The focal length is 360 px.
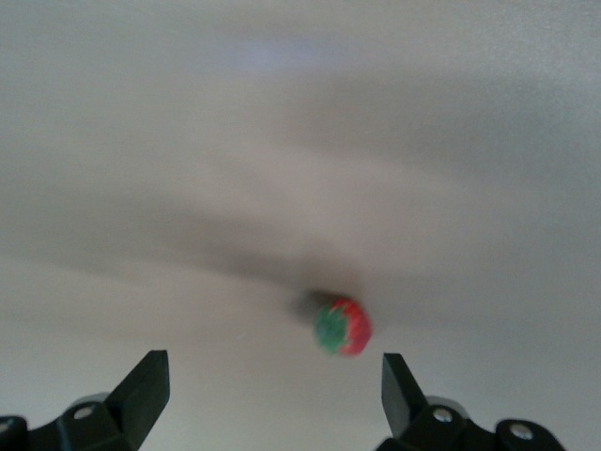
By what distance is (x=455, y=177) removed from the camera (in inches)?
7.21

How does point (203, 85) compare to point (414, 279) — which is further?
point (414, 279)

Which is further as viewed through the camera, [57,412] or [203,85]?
[57,412]

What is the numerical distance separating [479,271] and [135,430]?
185 millimetres

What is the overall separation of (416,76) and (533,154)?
0.071 metres

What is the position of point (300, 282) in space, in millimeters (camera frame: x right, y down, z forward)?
(-2, 33, 218)

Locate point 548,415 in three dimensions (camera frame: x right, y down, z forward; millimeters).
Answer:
(177, 136, 259)

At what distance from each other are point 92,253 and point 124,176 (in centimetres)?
5.8

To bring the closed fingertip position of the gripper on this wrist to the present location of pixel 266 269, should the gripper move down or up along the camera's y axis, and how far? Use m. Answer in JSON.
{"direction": "up", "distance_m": 0.035}

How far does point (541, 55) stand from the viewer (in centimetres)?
15.6

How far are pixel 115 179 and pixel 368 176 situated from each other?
134mm

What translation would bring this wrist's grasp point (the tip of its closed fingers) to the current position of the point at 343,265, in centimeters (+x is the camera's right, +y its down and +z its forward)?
(3.4, -3.7, 4.7)

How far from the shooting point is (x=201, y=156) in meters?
0.185

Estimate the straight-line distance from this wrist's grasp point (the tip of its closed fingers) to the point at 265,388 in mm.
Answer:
114

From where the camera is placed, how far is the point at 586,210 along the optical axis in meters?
0.187

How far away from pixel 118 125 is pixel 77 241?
7.9 centimetres

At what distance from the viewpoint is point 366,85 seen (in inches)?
6.51

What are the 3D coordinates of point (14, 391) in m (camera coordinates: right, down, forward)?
(-0.222, 0.126, 0.277)

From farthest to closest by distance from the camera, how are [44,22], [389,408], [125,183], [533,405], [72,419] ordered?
1. [533,405]
2. [125,183]
3. [44,22]
4. [389,408]
5. [72,419]

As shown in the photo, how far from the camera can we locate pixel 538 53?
156mm

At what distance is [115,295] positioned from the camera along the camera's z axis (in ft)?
0.754

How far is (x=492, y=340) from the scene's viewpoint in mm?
230

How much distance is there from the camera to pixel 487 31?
6.02 inches

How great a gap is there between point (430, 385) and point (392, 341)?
0.165ft

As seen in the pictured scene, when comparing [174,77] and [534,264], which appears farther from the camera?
[534,264]

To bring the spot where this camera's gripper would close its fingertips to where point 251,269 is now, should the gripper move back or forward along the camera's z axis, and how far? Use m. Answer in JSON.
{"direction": "forward", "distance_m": 0.052}

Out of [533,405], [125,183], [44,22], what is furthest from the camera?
[533,405]
